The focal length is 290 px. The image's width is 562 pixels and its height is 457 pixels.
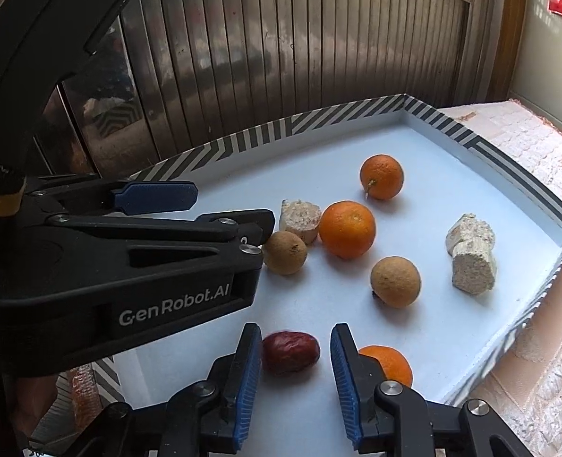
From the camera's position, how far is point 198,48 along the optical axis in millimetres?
266

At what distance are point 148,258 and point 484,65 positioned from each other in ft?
2.62

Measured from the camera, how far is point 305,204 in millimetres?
184

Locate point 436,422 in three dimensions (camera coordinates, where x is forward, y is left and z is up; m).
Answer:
(0.057, -0.042, -0.051)

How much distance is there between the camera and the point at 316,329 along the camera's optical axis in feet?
0.47

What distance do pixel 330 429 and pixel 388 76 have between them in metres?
0.50

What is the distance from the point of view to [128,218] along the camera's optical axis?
3.30 inches

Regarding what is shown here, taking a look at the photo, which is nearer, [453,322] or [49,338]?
[49,338]

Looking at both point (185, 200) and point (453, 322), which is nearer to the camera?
point (453, 322)

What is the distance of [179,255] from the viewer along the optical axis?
0.252 ft

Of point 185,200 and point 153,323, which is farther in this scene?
point 185,200

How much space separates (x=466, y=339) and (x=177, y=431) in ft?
0.49

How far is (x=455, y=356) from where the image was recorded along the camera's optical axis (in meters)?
0.12

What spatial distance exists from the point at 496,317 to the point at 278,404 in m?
0.14

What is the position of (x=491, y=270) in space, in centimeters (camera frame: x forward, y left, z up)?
(13.1, -11.8, -2.0)

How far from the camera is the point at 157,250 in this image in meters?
0.07

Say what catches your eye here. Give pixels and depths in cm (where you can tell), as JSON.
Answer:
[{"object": "dark red date", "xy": [291, 352], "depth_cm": 11.9}, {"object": "stemmed orange", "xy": [382, 177], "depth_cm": 18.8}, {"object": "big orange", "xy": [346, 229], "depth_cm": 15.7}, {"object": "brown round fruit", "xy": [285, 253], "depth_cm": 15.6}, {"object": "small orange", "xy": [388, 364]}]

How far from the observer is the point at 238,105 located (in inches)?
13.33
